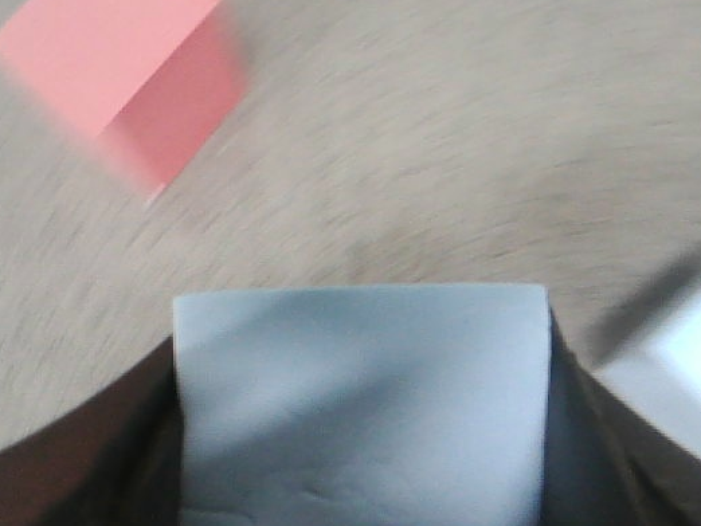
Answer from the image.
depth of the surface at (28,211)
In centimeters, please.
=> 30.0 cm
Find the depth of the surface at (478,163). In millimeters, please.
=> 293 mm
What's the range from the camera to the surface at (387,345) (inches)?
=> 3.9 in
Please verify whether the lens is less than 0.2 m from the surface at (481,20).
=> nope
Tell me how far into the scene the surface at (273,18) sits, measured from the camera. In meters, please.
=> 0.324 m
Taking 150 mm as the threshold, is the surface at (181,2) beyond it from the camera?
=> yep
